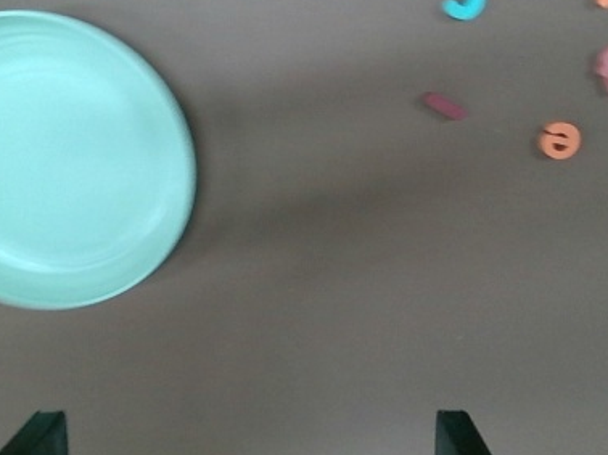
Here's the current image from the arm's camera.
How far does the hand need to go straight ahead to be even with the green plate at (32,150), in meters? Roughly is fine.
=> 0.25 m
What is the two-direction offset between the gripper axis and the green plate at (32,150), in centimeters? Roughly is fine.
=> Left 16 cm / up 7 cm
